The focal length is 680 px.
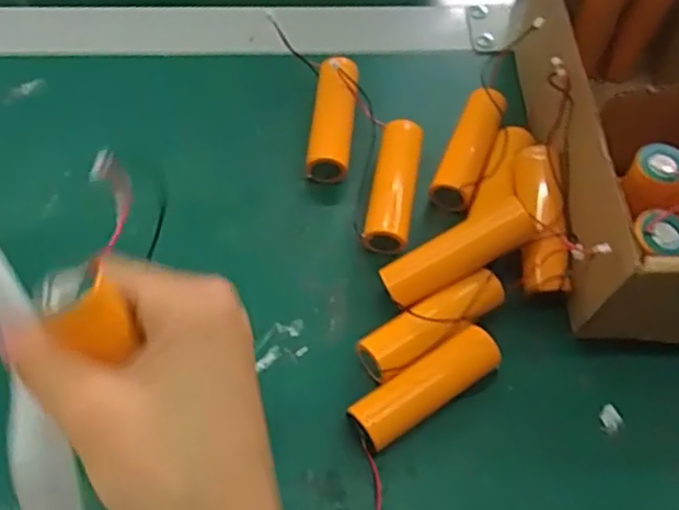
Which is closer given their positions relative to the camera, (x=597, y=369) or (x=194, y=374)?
(x=194, y=374)

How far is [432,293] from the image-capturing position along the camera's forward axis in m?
0.32

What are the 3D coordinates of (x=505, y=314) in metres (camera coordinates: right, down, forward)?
(0.079, 0.028, 0.323)

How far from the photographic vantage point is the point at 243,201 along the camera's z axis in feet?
1.18

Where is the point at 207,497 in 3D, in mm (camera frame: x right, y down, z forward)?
(-37, 68, 186)

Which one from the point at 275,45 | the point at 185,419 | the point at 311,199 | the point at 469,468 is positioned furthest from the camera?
the point at 275,45

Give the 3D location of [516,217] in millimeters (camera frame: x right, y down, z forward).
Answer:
(80, -17, 310)

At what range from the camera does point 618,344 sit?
1.065ft

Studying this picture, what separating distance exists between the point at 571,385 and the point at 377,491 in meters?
0.10

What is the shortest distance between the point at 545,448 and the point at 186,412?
18.2 centimetres

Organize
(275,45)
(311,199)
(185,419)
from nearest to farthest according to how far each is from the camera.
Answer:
(185,419) < (311,199) < (275,45)

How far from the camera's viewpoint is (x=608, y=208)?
0.29 meters

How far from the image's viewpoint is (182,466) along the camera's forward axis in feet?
0.61

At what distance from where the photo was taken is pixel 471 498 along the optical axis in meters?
0.29

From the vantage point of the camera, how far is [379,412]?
0.29m

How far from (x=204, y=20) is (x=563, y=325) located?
27.9cm

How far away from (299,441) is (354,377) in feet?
0.13

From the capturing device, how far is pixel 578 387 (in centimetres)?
31.4

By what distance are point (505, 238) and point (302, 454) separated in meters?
0.13

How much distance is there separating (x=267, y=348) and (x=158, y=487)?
0.437ft

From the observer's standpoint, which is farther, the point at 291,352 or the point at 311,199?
the point at 311,199

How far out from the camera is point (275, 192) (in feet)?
1.19

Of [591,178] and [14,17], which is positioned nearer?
[591,178]
